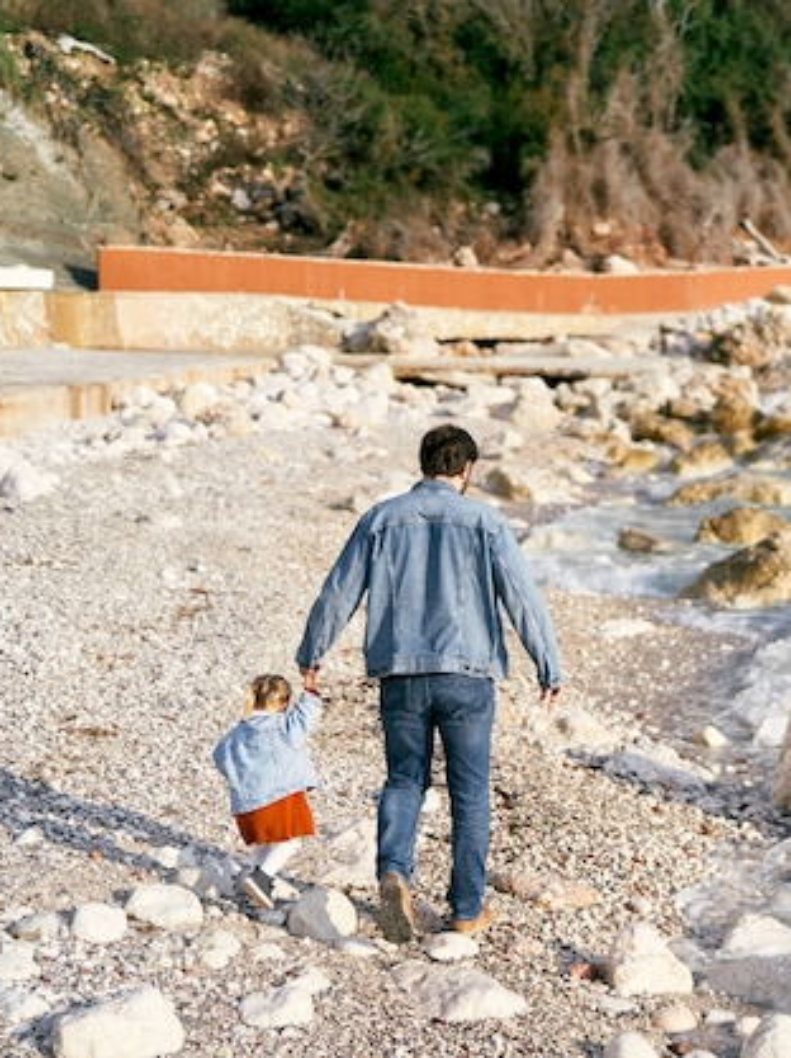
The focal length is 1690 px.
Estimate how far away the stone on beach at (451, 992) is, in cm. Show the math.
Opposite edges: (399, 989), (522, 997)
Real span ≈ 33.6 cm
Span in the image = √((522 − 399)² + (997 − 989)²) = 123 px
Depth = focal length × real span / span in the image = 1690 × 33.6 / 123 = 461.7 cm
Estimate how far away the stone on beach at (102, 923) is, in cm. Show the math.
Opposite edges: (70, 923), (128, 923)
Real span ≈ 16.1 cm
Span in the image = 128 − 70 = 58 px
Depth = focal length × real span / span in the image = 1690 × 16.1 / 58 = 469.1 cm
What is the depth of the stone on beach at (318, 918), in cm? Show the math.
Opposite edges: (286, 919), (358, 919)
Real span ≈ 20.9 cm
Span in the image = 358 − 286 = 72 px
Depth = focal length × real span / span in the image = 1690 × 20.9 / 72 = 490.6 cm
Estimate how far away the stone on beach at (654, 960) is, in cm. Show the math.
Opposite edges: (605, 969), (690, 969)
Real span ≈ 24.9 cm
Span in the image = 690 − 605 = 85 px
Depth = focal length × real span / span in the image = 1690 × 24.9 / 85 = 495.1 cm
